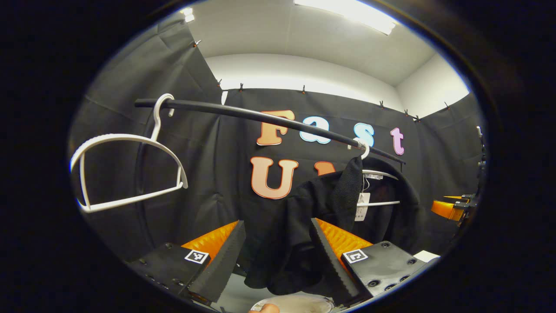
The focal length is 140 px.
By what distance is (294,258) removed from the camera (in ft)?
0.864

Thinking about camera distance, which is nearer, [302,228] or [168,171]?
[302,228]

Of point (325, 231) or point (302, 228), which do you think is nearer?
point (325, 231)

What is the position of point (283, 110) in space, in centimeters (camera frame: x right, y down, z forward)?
(5.9, -46.9, 113.7)

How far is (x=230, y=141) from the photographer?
1117mm

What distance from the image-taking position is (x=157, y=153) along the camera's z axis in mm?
459

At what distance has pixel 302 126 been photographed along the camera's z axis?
0.915 ft

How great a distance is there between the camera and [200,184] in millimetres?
839

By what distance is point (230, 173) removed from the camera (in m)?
1.065

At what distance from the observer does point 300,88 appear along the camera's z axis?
128.7 centimetres

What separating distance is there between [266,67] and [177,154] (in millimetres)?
1819

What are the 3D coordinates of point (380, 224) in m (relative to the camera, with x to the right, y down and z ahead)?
(0.266, 0.191, 0.243)

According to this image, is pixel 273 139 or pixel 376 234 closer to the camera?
pixel 376 234

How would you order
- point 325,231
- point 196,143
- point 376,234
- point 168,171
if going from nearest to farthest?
point 325,231 < point 376,234 < point 168,171 < point 196,143

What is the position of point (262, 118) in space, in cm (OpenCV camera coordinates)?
(-2.8, -8.6, 24.9)

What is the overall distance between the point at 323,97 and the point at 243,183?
1144 mm

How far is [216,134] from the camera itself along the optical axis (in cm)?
107.6

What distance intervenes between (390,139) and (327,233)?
45.61 inches

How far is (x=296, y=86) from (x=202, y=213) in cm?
159.5

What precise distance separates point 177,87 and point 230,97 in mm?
809

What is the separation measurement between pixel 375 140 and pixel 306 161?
0.583 m

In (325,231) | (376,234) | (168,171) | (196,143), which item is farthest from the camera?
(196,143)

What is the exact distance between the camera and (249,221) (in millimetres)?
964
